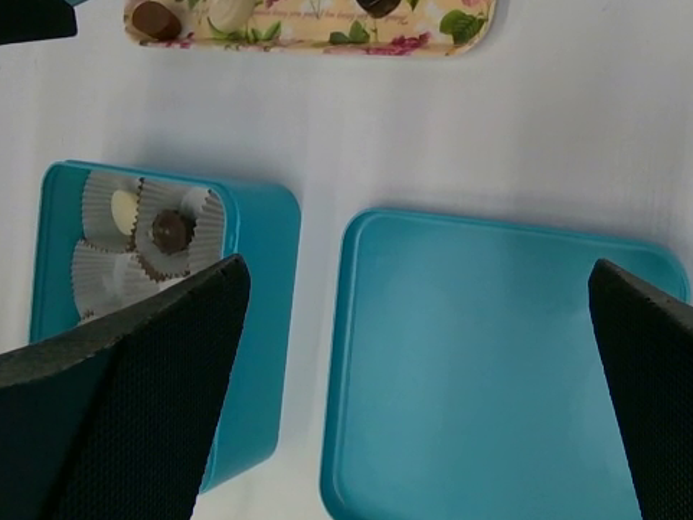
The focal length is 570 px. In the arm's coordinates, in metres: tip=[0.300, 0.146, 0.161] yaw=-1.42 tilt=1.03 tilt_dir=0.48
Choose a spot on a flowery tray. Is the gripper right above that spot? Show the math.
Flowery tray: pixel (307, 10)
Going straight down, the gripper lands at: (563, 259)
Offset right in the image ≈ -0.155 m
Offset up in the image ≈ 0.152 m
Image right, in the arm's axes = (cos(yaw), sin(yaw)) = (cos(-1.42), sin(-1.42)) = (0.150, -0.989)
Image up, in the arm's axes = (-sin(yaw), cos(yaw)) = (0.989, 0.150)
Move = offset right × image right + offset up × image up = -0.155 × (0.150, -0.989) + 0.152 × (0.989, 0.150) = (0.127, 0.176) m
Goal = tip + move = (0.300, 0.146) + (0.127, 0.176) = (0.427, 0.322) m
Length of the move = √(0.127² + 0.176²) = 0.217 m
Lined up (within 0.02 m)? 0.217 ≥ 0.02, so no
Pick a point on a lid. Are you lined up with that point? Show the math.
Lid: pixel (474, 435)
Going straight down, the gripper lands at: (563, 259)
Offset right in the image ≈ -0.050 m
Offset up in the image ≈ -0.095 m
Image right, in the arm's axes = (cos(yaw), sin(yaw)) = (cos(-1.42), sin(-1.42)) = (0.150, -0.989)
Image up, in the arm's axes = (-sin(yaw), cos(yaw)) = (0.989, 0.150)
Move = offset right × image right + offset up × image up = -0.050 × (0.150, -0.989) + (-0.095) × (0.989, 0.150) = (-0.101, 0.035) m
Goal = tip + move = (0.300, 0.146) + (-0.101, 0.035) = (0.199, 0.181) m
Length of the move = √((-0.101)² + 0.035²) = 0.107 m
Lined up (within 0.02 m)? 0.107 ≥ 0.02, so no
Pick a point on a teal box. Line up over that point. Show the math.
Teal box: pixel (262, 212)
Going straight down, the gripper lands at: (563, 259)
Offset right in the image ≈ -0.166 m
Offset up in the image ≈ 0.025 m
Image right, in the arm's axes = (cos(yaw), sin(yaw)) = (cos(-1.42), sin(-1.42)) = (0.150, -0.989)
Image up, in the arm's axes = (-sin(yaw), cos(yaw)) = (0.989, 0.150)
Move = offset right × image right + offset up × image up = -0.166 × (0.150, -0.989) + 0.025 × (0.989, 0.150) = (0.000, 0.168) m
Goal = tip + move = (0.300, 0.146) + (0.000, 0.168) = (0.300, 0.314) m
Length of the move = √(0.000² + 0.168²) = 0.168 m
Lined up already (within 0.02 m)? 0.168 ≥ 0.02, so no
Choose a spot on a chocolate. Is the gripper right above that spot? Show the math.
Chocolate: pixel (154, 20)
Going straight down, the gripper lands at: (563, 259)
Offset right in the image ≈ -0.278 m
Offset up in the image ≈ 0.163 m
Image right, in the arm's axes = (cos(yaw), sin(yaw)) = (cos(-1.42), sin(-1.42)) = (0.150, -0.989)
Image up, in the arm's axes = (-sin(yaw), cos(yaw)) = (0.989, 0.150)
Move = offset right × image right + offset up × image up = -0.278 × (0.150, -0.989) + 0.163 × (0.989, 0.150) = (0.120, 0.299) m
Goal = tip + move = (0.300, 0.146) + (0.120, 0.299) = (0.420, 0.445) m
Length of the move = √(0.120² + 0.299²) = 0.322 m
Lined up (within 0.02 m)? 0.322 ≥ 0.02, so no
